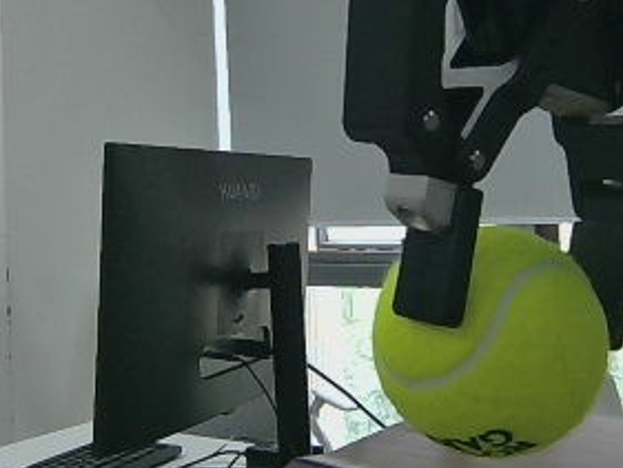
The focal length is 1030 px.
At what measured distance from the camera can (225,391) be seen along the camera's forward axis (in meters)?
1.24

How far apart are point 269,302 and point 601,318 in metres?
1.07

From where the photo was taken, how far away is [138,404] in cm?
106.9

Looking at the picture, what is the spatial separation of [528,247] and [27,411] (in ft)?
7.46

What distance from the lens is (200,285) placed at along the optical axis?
3.870 feet

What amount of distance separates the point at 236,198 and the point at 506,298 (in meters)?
0.99

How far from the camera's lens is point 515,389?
27.6cm

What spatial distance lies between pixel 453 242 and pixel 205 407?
0.96 m

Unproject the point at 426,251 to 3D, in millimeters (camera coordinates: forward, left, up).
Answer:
(276, -31, -5)

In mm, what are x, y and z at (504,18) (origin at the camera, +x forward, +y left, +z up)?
(270, -50, 56)

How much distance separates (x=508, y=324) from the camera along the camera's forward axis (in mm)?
277

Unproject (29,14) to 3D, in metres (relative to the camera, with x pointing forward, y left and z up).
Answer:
(2.429, 0.672, 0.524)

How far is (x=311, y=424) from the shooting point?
1.23 m

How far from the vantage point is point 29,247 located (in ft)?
7.93

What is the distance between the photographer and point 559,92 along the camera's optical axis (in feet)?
0.93

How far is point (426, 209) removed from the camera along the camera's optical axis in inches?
10.49
